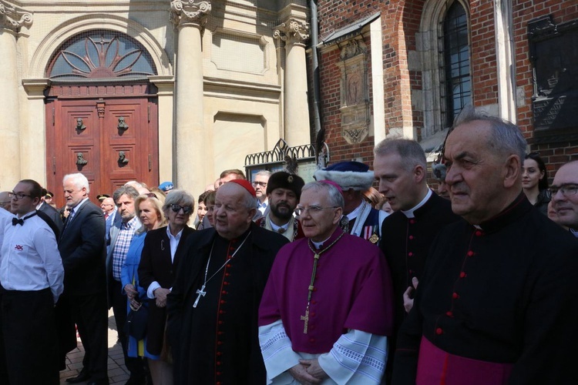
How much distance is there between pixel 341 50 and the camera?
10.0 meters

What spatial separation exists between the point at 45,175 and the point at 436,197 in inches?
425

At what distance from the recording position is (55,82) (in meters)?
11.8

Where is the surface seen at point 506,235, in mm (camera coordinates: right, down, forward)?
(796, 156, 1920)

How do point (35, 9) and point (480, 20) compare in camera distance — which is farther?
point (35, 9)

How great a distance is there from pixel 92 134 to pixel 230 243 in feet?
31.1

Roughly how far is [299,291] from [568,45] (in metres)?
5.22

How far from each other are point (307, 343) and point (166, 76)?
10.1 meters

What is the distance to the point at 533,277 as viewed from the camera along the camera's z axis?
69.0 inches

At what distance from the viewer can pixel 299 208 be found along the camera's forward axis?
3080 millimetres

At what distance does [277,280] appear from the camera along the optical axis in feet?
10.1

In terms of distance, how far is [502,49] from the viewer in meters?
7.06

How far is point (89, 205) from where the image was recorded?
571 centimetres

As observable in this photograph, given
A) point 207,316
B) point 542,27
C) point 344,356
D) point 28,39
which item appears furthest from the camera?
point 28,39

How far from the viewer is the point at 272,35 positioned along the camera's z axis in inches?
516

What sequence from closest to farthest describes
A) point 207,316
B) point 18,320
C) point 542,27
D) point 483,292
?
point 483,292 → point 207,316 → point 18,320 → point 542,27

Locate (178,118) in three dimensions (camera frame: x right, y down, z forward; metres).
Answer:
(-2.43, -1.61, 11.52)

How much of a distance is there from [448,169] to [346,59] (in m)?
8.29

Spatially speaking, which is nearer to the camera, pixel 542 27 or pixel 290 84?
pixel 542 27

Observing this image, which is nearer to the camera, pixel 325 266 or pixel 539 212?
pixel 539 212

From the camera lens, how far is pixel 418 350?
2203 mm

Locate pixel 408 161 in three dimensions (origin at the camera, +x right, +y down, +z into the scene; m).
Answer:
(0.66, -0.17, 2.87)

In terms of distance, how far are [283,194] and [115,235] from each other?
240cm
